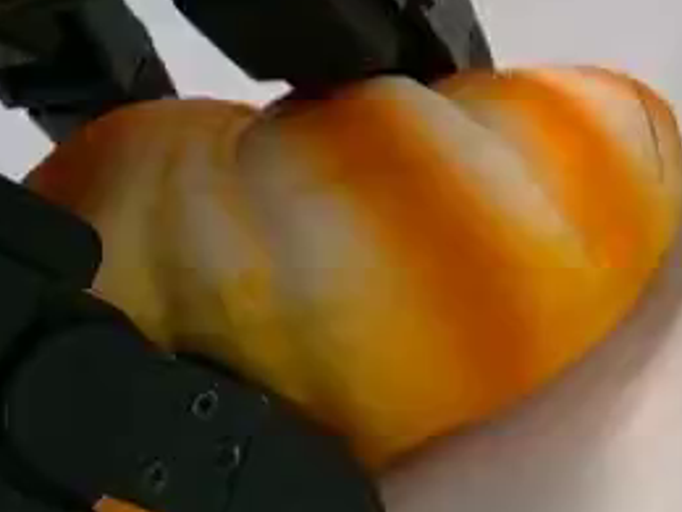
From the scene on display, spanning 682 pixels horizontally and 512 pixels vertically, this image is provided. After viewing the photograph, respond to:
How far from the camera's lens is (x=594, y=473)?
0.414 ft

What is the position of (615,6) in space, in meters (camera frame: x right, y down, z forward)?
(0.057, -0.052, 0.214)

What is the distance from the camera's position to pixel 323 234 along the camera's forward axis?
126 millimetres

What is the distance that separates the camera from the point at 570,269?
131 millimetres

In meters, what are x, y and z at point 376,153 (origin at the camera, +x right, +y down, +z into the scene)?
(0.004, -0.013, 0.128)

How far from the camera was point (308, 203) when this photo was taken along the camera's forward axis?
4.99 inches

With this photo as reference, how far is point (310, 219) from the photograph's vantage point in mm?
126

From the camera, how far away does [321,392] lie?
0.419 feet

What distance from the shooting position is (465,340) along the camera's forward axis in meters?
0.128

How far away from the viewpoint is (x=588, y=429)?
13.2cm

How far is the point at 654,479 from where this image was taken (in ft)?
0.398

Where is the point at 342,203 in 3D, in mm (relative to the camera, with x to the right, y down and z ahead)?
(0, -7, 127)

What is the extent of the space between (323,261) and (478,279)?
0.019 m
